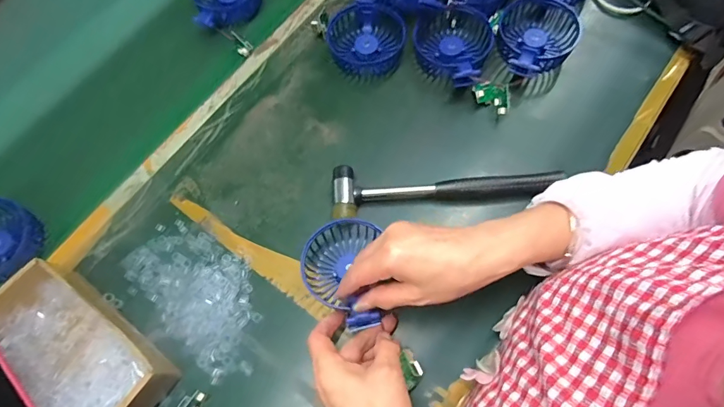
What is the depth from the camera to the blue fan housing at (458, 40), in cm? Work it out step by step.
Edges: (453, 3), (453, 88)
Real size across the view ~ 9.9 cm
Apparent size = 88 - 3 = 85 px
Focal length ~ 400 px
Distance = focal length * real size / apparent size = 400 * 9.9 / 85 = 46.6 cm
